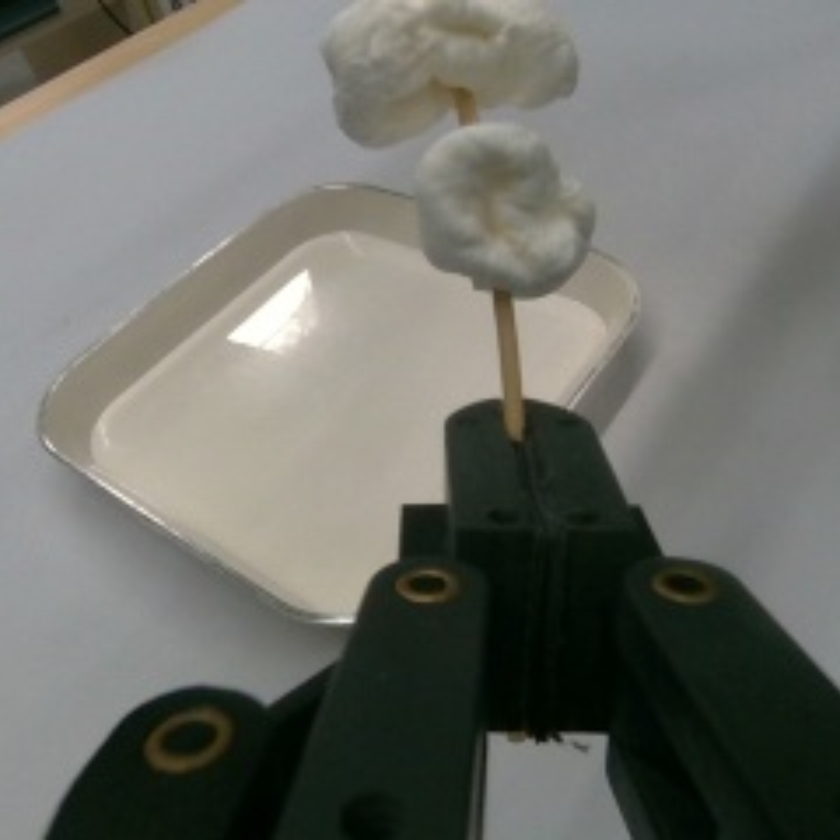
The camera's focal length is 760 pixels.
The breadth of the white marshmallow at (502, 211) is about 2.3 cm.
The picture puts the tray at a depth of 24.6 cm.
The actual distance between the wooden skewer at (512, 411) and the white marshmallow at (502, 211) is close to 3.0 cm.
